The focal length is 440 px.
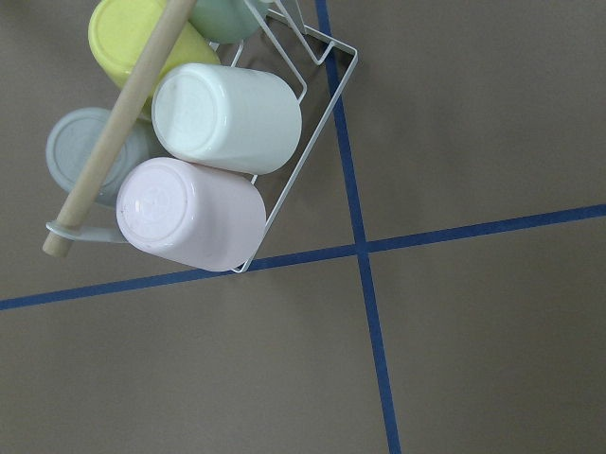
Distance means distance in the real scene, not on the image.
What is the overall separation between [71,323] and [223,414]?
0.588 feet

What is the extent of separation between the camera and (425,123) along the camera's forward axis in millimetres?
390

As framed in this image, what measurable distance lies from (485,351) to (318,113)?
25.6 centimetres

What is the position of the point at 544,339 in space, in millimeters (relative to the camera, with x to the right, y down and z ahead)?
(201, 91, 366)

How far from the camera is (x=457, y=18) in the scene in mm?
389

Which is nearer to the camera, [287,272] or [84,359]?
[287,272]

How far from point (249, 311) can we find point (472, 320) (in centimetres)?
19.8

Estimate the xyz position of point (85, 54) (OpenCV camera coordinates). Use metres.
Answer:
(-0.223, -0.180, 0.450)

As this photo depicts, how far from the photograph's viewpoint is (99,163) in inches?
9.92

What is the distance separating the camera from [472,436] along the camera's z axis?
373mm

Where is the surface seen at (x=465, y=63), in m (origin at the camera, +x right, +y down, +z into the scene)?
(0.142, -0.146, 0.386)

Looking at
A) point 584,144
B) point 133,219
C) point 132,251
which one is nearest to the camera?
point 133,219

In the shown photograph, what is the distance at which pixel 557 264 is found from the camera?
1.204ft

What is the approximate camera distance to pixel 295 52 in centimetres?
41.2

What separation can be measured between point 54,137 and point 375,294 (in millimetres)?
274

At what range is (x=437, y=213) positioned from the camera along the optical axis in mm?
385

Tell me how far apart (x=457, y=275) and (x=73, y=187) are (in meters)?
0.301

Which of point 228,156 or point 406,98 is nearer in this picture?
point 228,156

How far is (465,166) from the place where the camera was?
0.383 metres

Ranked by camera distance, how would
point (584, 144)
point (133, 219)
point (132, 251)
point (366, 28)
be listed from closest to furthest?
point (133, 219) → point (584, 144) → point (366, 28) → point (132, 251)

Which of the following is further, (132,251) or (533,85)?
(132,251)

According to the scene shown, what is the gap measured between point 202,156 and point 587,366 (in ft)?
1.137

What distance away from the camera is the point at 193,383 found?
41.6 cm
